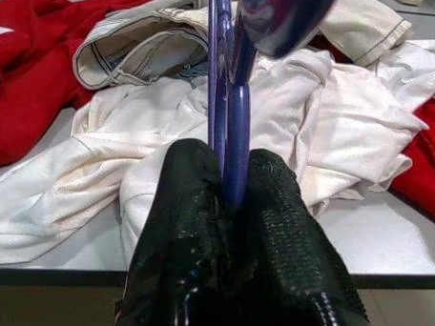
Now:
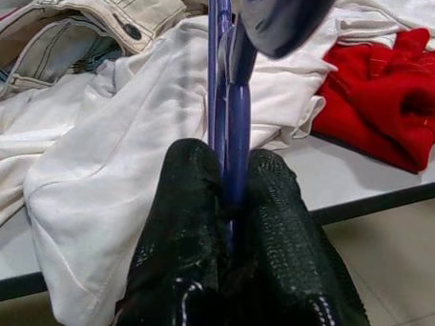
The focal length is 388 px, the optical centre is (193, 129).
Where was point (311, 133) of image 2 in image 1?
[389, 191]
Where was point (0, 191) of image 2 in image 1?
[99, 187]
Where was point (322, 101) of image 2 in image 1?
[409, 162]
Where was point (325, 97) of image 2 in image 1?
[413, 159]
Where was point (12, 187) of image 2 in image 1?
[110, 185]
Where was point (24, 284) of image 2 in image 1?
[109, 279]
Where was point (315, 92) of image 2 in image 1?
[402, 150]
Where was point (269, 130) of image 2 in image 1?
[350, 180]
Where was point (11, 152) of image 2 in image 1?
[116, 153]
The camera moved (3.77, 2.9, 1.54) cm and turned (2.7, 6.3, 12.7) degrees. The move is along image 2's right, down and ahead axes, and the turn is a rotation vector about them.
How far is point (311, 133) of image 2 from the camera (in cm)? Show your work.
Match in image 1: (389, 191)
Lens distortion: small
Corrected for the turn = (389, 191) rotated by (-2.7, -6.3, -12.7) degrees = (350, 168)
Disparity in x = 350 - 311 = 39 px
Pixels from centre = 350 - 193 = 157 px
Depth = (focal length * move right - pixels from centre * move ahead) / disparity = (388 * 3.77 - 157 * 1.54) / 39 = (1462.76 - 241.78) / 39 = 1220.98 / 39 = 31.3 cm
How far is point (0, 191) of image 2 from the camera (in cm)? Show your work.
Match in image 1: (99, 187)
Lens distortion: small
Corrected for the turn = (99, 187) rotated by (-2.7, -6.3, -12.7) degrees = (70, 233)
Disparity in x = 70 - 0 = 70 px
Pixels from centre = 70 - 193 = -123 px
Depth = (focal length * move right - pixels from centre * move ahead) / disparity = (388 * 3.77 - (-123) * 1.54) / 70 = (1462.76 - (-189.42)) / 70 = 1652.18 / 70 = 23.6 cm
